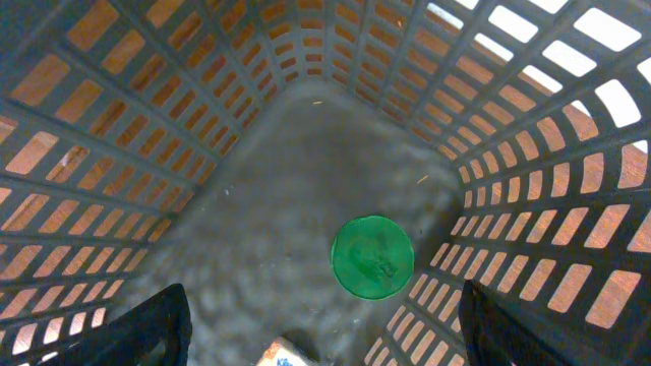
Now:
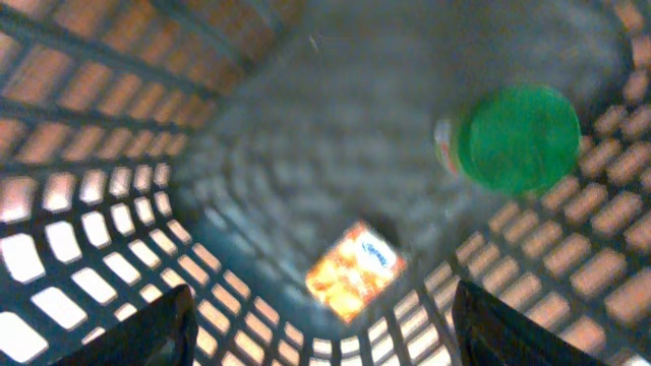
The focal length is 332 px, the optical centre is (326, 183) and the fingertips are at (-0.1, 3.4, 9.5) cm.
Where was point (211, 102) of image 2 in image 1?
[141, 249]
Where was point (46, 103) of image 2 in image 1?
out of view
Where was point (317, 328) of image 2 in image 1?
out of view
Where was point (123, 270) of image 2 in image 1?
out of view
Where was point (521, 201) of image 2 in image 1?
[409, 303]
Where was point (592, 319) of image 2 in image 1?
out of view
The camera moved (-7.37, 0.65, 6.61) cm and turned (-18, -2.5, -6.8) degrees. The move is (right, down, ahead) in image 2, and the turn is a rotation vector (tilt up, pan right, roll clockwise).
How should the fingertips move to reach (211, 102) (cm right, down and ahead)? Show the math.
Same point in image 1: (141, 249)
Lens distortion: small
Without the rotation = (141, 249) rotated by (18, 2.5, 6.8) degrees = (160, 123)
Parallax in x = 160 − 211 = -51 px
Pixels from centre = 160 − 326 = -166 px
Depth = (focal length × move right − pixels from centre × move ahead) ÷ parallax = (332 × (-7.37) − (-166) × 6.61) ÷ (-51) = (-2446.84 − (-1097.26)) ÷ (-51) = -1349.58 ÷ (-51) = 26.5 cm
Right of the camera ≈ -9.3 cm
Down from the camera ≈ -6.6 cm
Offset = (right, down, depth) − fingertips = (-9.3, -6.6, 26.5) − (-0.1, 3.4, 9.5) = (-9.2, -10.0, 17.0) cm
Between the fingers? no
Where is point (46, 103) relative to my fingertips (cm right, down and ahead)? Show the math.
Same point in image 1: out of view, so can't triangulate
Depth ≈ 14.2 cm
Right of the camera ≈ -12.2 cm
Down from the camera ≈ -3.5 cm
Offset = (right, down, depth) − fingertips = (-12.2, -3.5, 14.2) − (-0.1, 3.4, 9.5) = (-12.1, -6.9, 4.7) cm
Between the fingers? no
